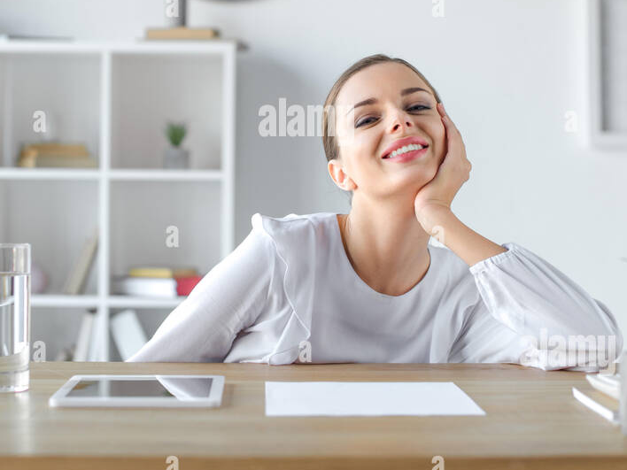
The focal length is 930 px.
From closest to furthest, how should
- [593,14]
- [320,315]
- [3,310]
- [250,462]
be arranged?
[250,462]
[3,310]
[320,315]
[593,14]

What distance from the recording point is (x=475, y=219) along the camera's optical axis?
3.26 m

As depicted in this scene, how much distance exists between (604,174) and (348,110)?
1.88 m

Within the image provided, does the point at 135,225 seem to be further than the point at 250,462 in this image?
Yes

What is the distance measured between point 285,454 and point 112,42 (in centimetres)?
234

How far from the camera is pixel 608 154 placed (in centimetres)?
325

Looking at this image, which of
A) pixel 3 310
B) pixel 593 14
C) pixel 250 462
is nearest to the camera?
pixel 250 462

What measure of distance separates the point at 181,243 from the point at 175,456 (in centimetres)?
239

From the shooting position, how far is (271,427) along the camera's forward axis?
0.95 metres

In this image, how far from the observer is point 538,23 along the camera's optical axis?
3218 mm

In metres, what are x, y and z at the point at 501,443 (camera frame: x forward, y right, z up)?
(0.89, 0.18, -0.19)

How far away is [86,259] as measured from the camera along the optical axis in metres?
2.95

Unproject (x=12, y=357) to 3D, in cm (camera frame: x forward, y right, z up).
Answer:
(112, -36, -15)

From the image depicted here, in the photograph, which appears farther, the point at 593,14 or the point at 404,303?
the point at 593,14

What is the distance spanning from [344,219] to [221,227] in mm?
1524

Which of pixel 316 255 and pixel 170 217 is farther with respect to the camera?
pixel 170 217

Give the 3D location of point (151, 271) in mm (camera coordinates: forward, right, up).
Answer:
(2996, -517, -115)

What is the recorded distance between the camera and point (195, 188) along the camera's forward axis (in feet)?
10.5

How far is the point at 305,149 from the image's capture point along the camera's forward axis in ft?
10.6

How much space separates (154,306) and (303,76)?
0.93 m

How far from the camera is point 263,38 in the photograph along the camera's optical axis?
3.19 meters

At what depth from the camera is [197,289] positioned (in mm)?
1554

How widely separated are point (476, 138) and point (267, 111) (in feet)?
2.41
